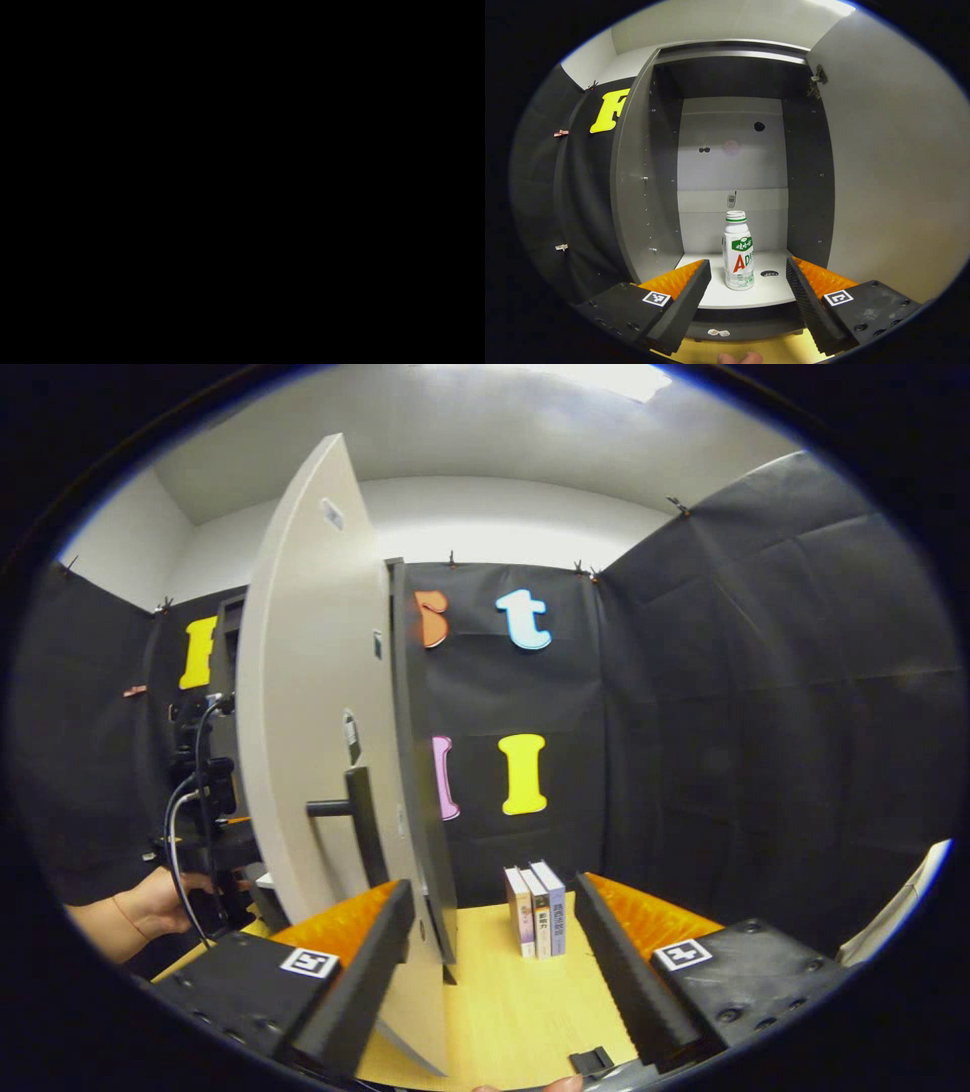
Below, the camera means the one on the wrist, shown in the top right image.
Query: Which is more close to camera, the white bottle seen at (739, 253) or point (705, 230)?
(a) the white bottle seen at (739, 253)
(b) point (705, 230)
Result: a
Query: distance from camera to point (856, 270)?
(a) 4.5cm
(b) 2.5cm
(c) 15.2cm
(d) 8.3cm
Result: c
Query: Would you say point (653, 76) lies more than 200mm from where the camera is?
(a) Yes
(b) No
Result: a
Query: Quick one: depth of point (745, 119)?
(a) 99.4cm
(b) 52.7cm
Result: b
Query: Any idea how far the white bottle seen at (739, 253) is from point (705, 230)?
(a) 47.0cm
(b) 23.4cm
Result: b
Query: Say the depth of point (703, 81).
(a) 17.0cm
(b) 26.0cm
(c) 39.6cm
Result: c
